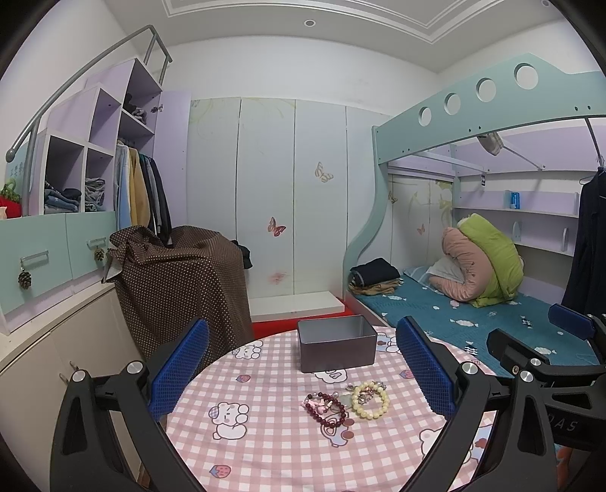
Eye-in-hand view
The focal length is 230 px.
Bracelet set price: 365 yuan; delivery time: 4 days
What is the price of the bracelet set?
365 yuan
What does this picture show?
It shows a bedroom seen from a gripper's camera, with a cloth-covered table in front of a bed and storage cabinets.
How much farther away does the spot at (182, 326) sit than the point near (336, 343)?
0.439 m.
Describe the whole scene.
A round table with a pink checked cloth stands in a bedroom, holding a grey open box and some beaded bracelets. Behind it are pale wall panels with butterfly decorations, with purple and green cabinets on the left and a bunk-style bed with blue bedding on the right. Black gripper arms with blue pads reach in from the bottom of the view.
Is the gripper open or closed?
The gripper is open.
